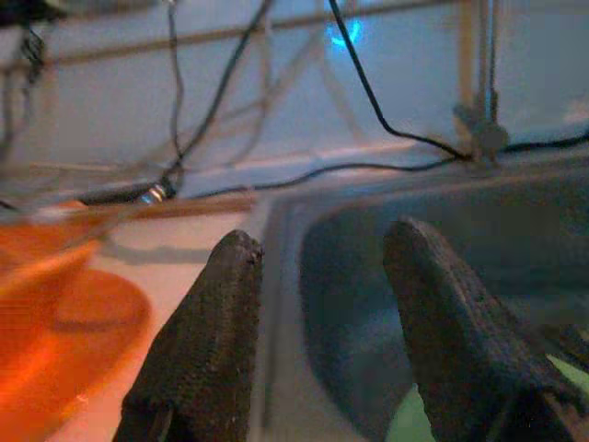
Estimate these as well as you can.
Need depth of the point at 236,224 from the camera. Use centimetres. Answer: Maybe 38.2 cm.
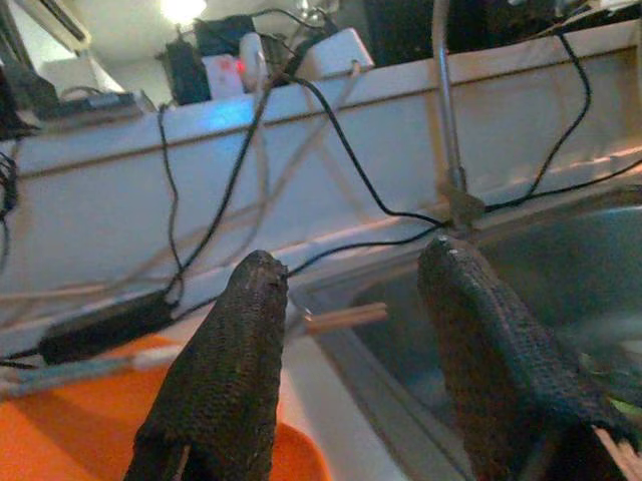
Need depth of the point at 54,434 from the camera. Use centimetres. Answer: Maybe 22.3 cm.
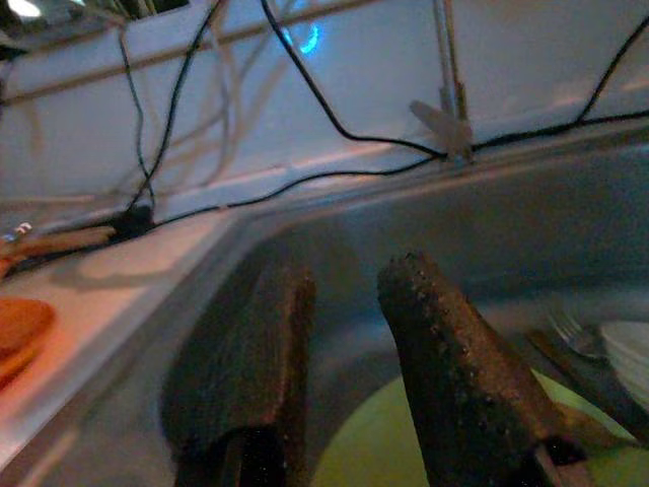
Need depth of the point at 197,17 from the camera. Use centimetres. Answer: Maybe 43.6 cm.
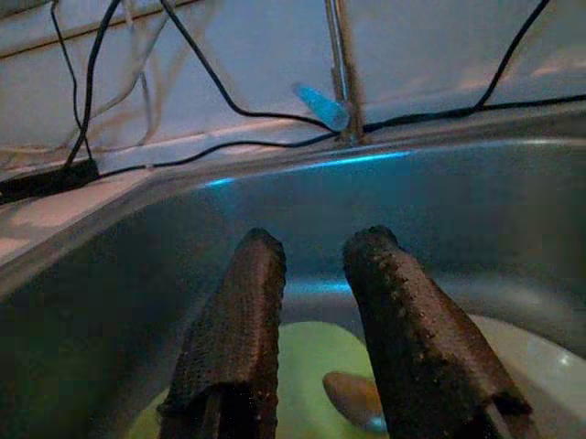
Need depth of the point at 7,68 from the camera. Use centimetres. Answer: Maybe 50.9 cm.
